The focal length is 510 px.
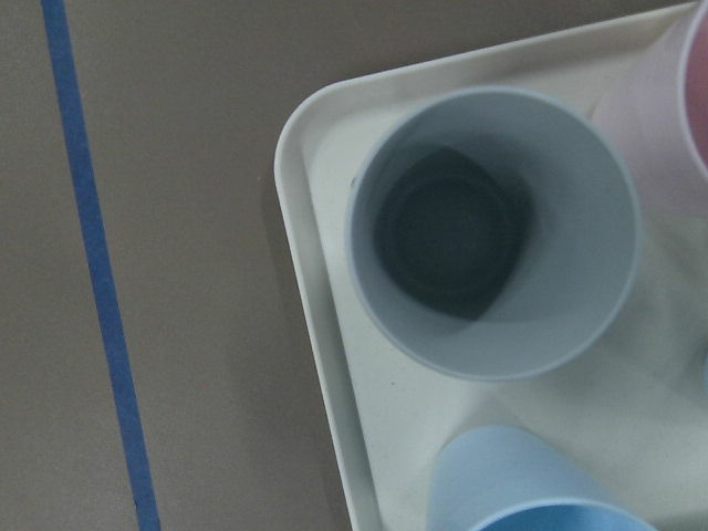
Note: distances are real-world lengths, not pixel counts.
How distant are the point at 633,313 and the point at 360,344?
0.378 ft

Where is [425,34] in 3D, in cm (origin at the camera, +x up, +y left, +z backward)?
(9.6, -2.9, -21.2)

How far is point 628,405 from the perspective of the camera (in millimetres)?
218

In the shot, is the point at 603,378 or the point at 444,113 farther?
the point at 603,378

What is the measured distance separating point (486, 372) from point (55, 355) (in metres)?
0.19

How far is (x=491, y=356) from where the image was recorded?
15.1 cm

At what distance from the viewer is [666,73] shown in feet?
0.45

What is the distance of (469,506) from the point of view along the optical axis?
16.0 centimetres

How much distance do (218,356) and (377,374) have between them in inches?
2.76

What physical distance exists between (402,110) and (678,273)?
133 millimetres

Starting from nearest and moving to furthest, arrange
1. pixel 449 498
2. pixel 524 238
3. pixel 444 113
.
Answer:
pixel 444 113, pixel 449 498, pixel 524 238

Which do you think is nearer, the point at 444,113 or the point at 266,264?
the point at 444,113

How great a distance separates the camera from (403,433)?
0.22 m

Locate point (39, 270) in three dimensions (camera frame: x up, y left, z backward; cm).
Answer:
(-0.1, 13.9, -22.6)

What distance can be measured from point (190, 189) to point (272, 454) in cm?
12.1

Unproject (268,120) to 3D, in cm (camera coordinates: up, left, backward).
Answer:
(6.3, 3.6, -21.7)

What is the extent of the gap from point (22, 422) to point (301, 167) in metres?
0.17

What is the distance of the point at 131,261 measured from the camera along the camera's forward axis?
0.734ft

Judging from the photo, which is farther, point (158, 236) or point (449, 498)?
point (158, 236)

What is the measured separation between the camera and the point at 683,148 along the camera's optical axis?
0.13m

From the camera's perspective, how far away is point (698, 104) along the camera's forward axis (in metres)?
0.20

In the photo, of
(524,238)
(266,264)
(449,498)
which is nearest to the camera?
(449,498)

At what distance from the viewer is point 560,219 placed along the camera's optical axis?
0.554 ft
